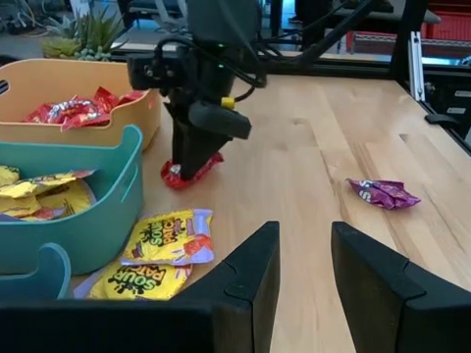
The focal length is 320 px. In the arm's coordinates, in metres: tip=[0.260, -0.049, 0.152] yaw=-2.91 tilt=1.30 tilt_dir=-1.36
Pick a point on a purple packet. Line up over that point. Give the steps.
Purple packet: at (383, 192)
Where the gripper would land: below the picture
Gap right in the picture ≈ 0.117 m
Gap up in the picture ≈ 0.216 m
Picture right, in the arm's axes = (cos(yaw), sin(yaw)) = (cos(-2.91), sin(-2.91)) = (-0.973, -0.230)
Picture up, in the arm's axes = (-sin(yaw), cos(yaw)) = (0.230, -0.973)
Move = gap right × picture right + gap up × picture up = 0.117 × (-0.973, -0.230) + 0.216 × (0.230, -0.973) = (-0.064, -0.237) m
New position = tip + move = (0.260, -0.049) + (-0.064, -0.237) = (0.196, -0.286) m
Length of the move = √((-0.064)² + (-0.237)²) = 0.245 m
Already lined up (within 0.02 m)? 0.245 ≥ 0.02, so no
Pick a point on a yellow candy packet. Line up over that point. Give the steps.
Yellow candy packet: at (152, 282)
Where the gripper would land: below the picture
Gap right in the picture ≈ -0.107 m
Gap up in the picture ≈ 0.083 m
Picture right, in the arm's axes = (cos(yaw), sin(yaw)) = (cos(-2.91), sin(-2.91)) = (-0.973, -0.230)
Picture up, in the arm's axes = (-sin(yaw), cos(yaw)) = (0.230, -0.973)
Move = gap right × picture right + gap up × picture up = -0.107 × (-0.973, -0.230) + 0.083 × (0.230, -0.973) = (0.123, -0.056) m
New position = tip + move = (0.260, -0.049) + (0.123, -0.056) = (0.383, -0.105) m
Length of the move = √(0.123² + (-0.056)²) = 0.135 m
Already lined up (within 0.02 m)? 0.135 ≥ 0.02, so no
